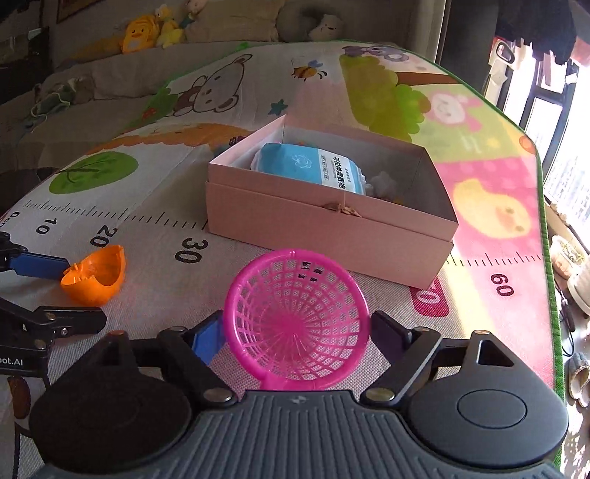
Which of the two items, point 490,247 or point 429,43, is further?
point 429,43

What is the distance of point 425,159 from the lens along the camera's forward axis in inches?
11.78

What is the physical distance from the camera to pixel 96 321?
0.133 meters

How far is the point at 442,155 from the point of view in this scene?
0.387 meters

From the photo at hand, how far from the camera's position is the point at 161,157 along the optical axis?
0.355 meters

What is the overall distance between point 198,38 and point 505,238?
1400 millimetres

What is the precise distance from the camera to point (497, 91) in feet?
7.952

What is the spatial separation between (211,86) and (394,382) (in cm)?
81.0

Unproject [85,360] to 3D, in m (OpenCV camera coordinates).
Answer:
(-0.064, 0.033, 0.059)

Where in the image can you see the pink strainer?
(297,318)

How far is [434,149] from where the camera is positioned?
39.5 cm

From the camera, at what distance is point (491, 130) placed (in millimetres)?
369

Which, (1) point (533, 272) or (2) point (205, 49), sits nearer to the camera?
(1) point (533, 272)

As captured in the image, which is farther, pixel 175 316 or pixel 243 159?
pixel 243 159

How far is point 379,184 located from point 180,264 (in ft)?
0.779

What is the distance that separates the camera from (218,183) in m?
0.204

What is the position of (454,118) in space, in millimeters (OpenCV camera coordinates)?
(280, -236, 397)

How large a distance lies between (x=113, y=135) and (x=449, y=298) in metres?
0.959

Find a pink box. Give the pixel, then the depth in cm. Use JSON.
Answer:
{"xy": [332, 217], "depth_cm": 19.5}
